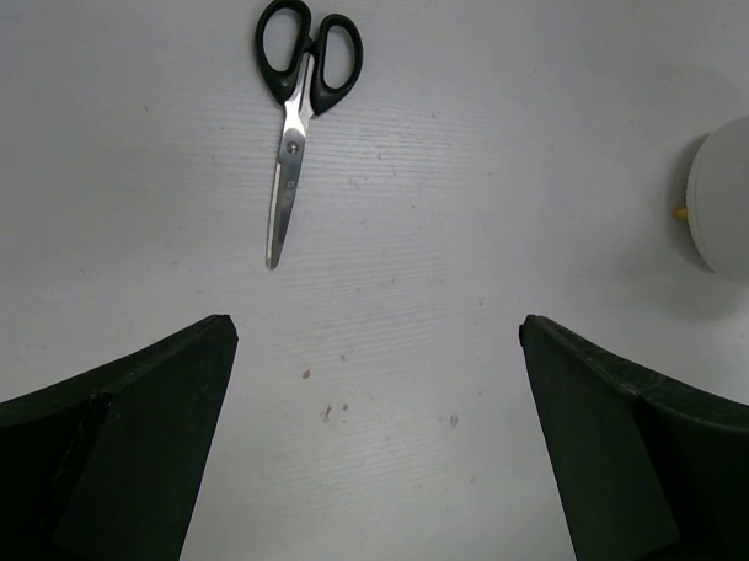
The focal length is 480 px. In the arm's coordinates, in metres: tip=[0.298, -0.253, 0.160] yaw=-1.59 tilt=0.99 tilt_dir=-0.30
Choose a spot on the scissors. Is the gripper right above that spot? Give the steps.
Scissors: pixel (304, 96)
Where the gripper would land: (291, 310)
Offset right in the picture: about 0.006 m
Offset up in the picture: about 0.126 m
Picture right, in the arm's axes = (cos(yaw), sin(yaw)) = (cos(-1.59), sin(-1.59)) = (-0.019, -1.000)
Picture up, in the arm's axes = (-sin(yaw), cos(yaw)) = (1.000, -0.019)
Move = offset right * picture right + offset up * picture up = 0.006 * (-0.019, -1.000) + 0.126 * (1.000, -0.019) = (0.126, -0.008) m
Goal = tip + move = (0.298, -0.253) + (0.126, -0.008) = (0.424, -0.261) m
Distance to move = sqrt(0.126^2 + (-0.008)^2) = 0.126 m
Lined up (within 0.02 m)? 0.126 >= 0.02, so no
